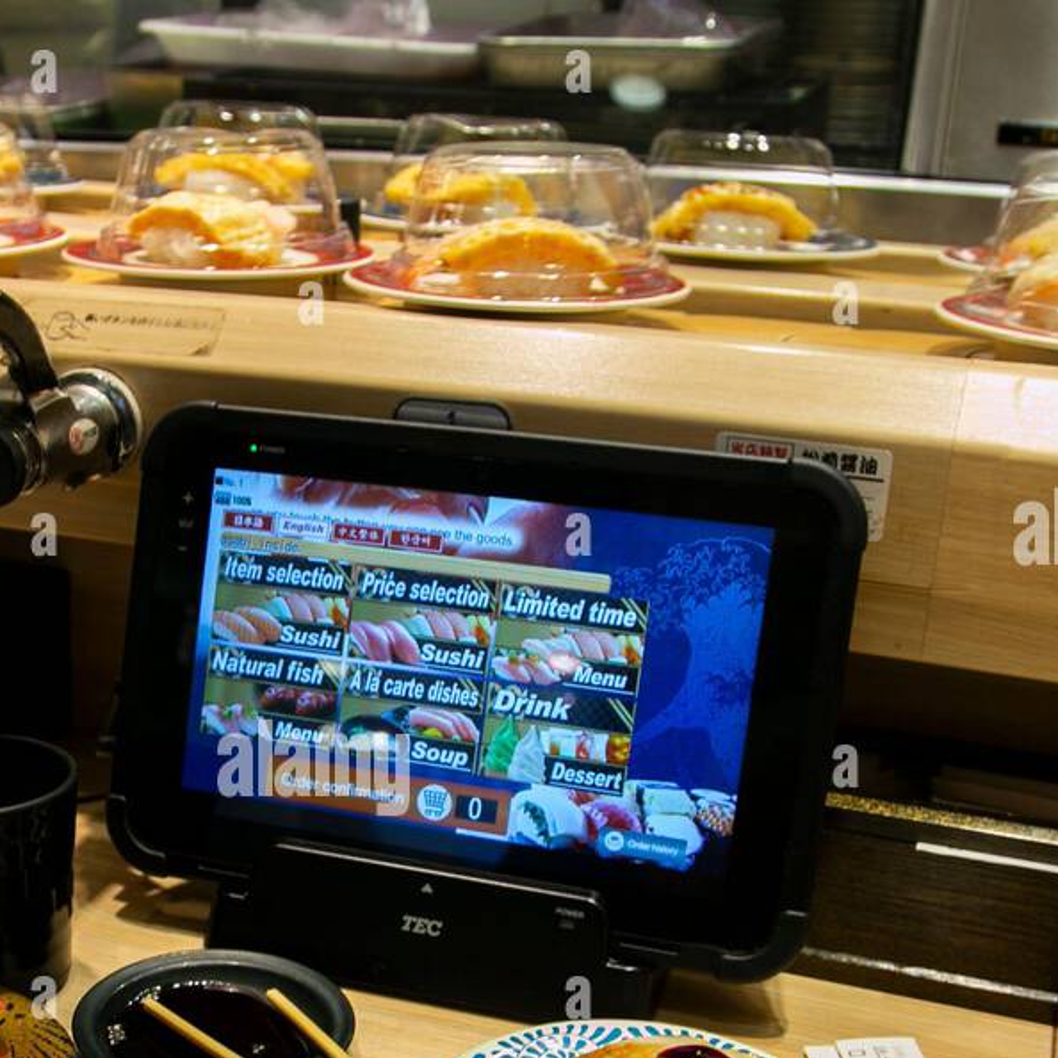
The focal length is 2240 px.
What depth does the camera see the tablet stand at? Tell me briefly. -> Maybe 80.7 centimeters.
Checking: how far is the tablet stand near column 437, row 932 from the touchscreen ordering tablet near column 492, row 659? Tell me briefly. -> roughly 10.0 centimeters
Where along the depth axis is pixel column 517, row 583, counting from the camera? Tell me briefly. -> Close to 78.5 centimeters.
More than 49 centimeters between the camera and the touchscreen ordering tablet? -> Yep
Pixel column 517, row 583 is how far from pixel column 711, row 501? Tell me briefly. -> About 7.3 centimeters.
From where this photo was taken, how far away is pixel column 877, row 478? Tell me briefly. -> Somewhere near 76.7 centimeters.
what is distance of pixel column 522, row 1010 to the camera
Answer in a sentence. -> It's roughly 80.2 centimeters from the lens.
